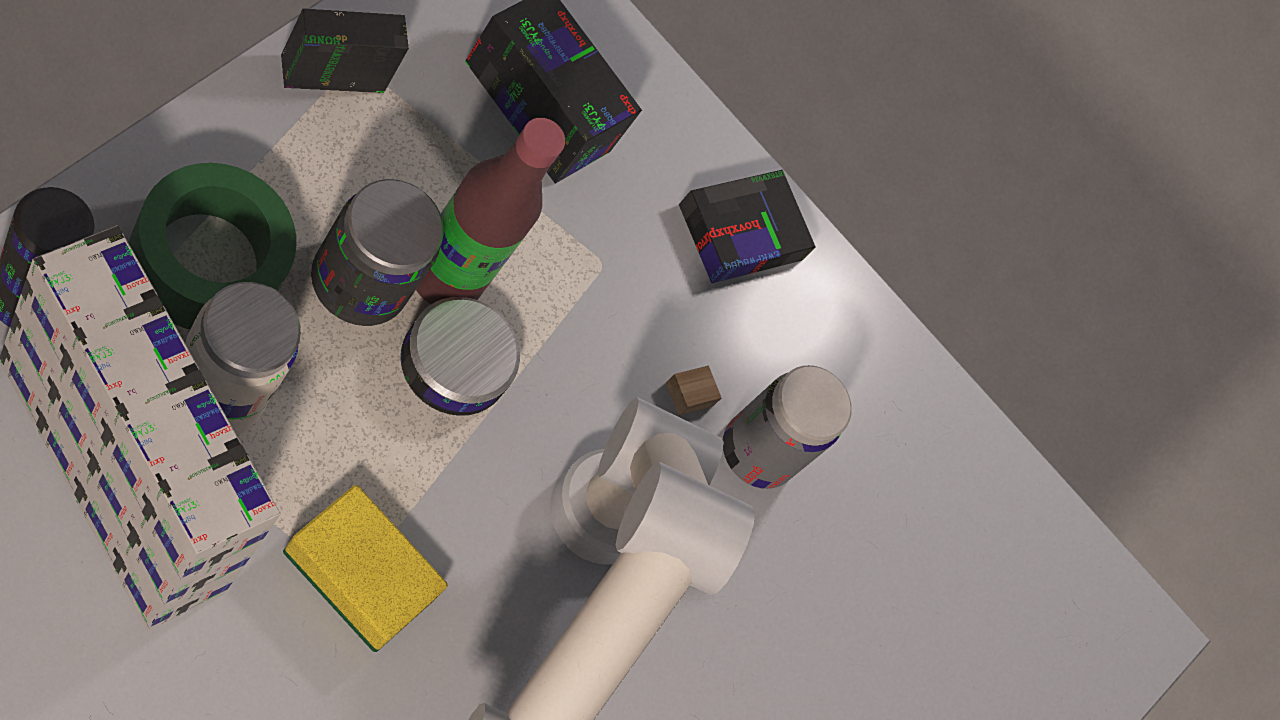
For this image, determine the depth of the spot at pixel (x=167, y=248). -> 1.71 m.
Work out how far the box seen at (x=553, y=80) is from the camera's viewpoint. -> 1.85 m.
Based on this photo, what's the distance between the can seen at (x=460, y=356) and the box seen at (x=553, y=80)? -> 0.23 m.
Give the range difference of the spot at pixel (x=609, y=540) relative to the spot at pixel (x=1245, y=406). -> -1.52 m.
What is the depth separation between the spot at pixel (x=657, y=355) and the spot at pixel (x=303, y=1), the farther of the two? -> 1.11 m.
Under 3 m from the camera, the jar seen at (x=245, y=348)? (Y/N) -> Y.
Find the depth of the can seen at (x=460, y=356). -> 1.78 m.
